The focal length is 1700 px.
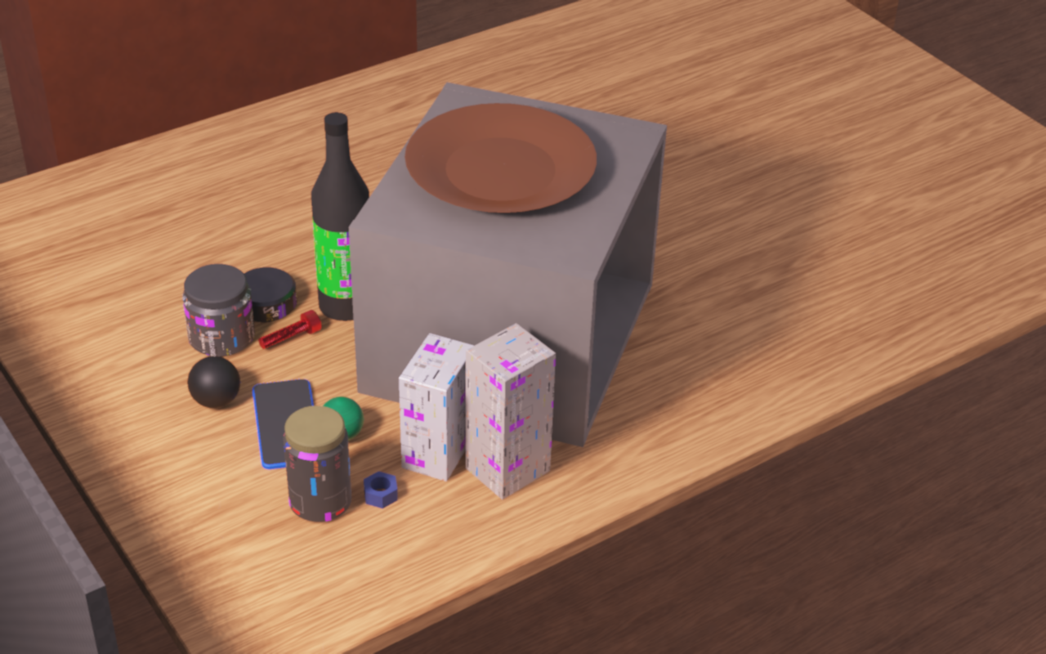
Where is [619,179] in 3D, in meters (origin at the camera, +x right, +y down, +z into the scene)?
(0.120, -0.183, 2.111)

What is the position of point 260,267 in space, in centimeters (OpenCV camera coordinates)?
(-36.1, -8.1, 233.1)

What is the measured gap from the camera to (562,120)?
2.17 metres

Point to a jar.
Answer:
(317,463)

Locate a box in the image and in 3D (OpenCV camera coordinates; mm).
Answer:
(509,409), at (-16, 96, 1965)

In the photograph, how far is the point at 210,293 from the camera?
2190mm

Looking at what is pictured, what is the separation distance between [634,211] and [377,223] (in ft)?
1.37

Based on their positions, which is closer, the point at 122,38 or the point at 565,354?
the point at 565,354

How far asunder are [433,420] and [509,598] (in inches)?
41.94

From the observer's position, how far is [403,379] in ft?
6.54

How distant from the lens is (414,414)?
79.68 inches

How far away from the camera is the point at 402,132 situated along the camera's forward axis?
104.52 inches

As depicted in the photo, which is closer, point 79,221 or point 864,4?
point 79,221

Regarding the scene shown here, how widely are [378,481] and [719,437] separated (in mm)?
435

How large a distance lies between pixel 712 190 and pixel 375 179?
19.97 inches

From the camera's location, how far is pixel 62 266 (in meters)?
2.38

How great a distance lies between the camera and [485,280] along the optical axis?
200.7cm

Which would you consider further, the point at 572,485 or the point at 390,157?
the point at 390,157

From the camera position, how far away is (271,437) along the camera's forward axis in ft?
6.94
